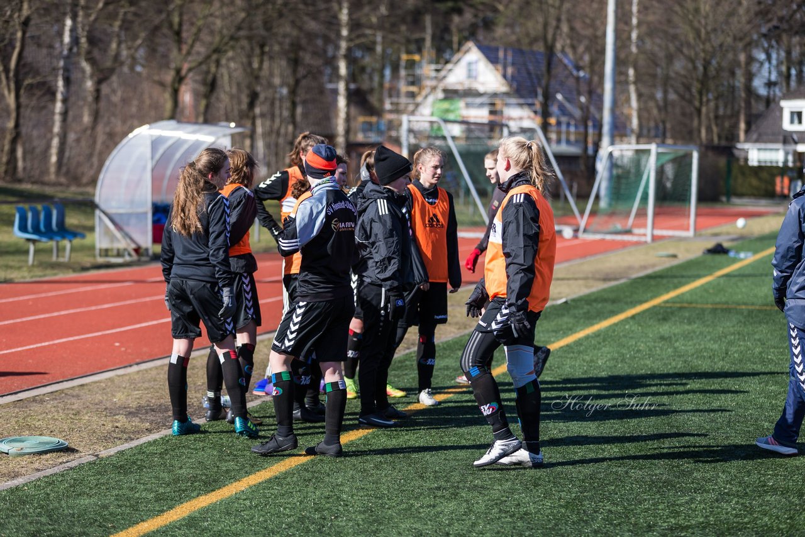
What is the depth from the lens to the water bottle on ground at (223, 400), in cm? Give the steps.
Edges: (201, 401), (230, 401)
Actual size across the line of sight ≈ 22.1 cm
Size in the image = 230 - 201 = 29 px
Focal length ≈ 1800 px
Depth = focal length · actual size / size in the image = 1800 · 22.1 / 29 = 1371.7 cm
